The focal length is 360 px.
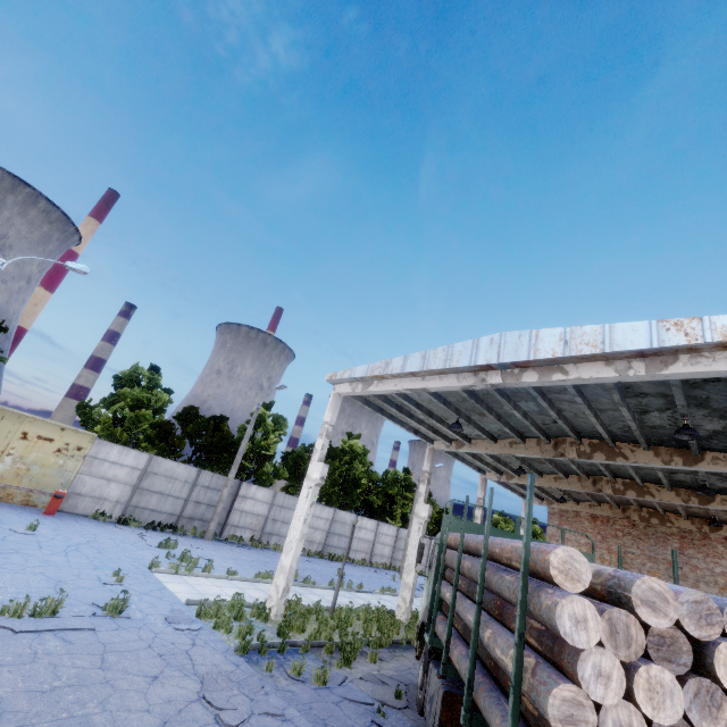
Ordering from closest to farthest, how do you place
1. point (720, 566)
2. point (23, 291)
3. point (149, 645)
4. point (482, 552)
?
point (482, 552) → point (149, 645) → point (720, 566) → point (23, 291)

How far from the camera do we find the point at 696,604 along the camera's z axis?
2.77m

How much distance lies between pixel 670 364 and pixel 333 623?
12.7m

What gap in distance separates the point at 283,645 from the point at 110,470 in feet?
52.2

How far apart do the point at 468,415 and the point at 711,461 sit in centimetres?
756

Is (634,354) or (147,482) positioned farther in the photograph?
(147,482)

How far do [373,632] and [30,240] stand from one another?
306 ft

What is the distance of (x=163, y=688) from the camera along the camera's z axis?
244 inches

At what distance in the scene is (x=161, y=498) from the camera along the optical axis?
2127cm

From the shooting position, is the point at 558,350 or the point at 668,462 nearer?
the point at 558,350

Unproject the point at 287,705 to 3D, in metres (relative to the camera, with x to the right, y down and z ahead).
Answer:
(-1.40, 6.36, 6.75)

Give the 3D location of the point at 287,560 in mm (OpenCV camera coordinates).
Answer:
(-2474, 6455, 11906)

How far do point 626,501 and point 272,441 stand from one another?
2461cm

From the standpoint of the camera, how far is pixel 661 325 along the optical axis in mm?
7465

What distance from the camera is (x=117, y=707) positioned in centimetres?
544

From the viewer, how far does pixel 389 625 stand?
13578 millimetres

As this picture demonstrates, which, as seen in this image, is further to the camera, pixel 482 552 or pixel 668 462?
pixel 668 462

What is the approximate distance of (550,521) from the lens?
84.3 ft

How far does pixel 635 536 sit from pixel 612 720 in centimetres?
2610

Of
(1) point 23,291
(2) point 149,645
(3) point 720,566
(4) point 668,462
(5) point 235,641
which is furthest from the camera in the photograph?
(1) point 23,291

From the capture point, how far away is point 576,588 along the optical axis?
296 cm

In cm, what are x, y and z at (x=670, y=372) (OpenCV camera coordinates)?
(620, 17, 734)

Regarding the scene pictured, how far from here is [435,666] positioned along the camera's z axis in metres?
6.43
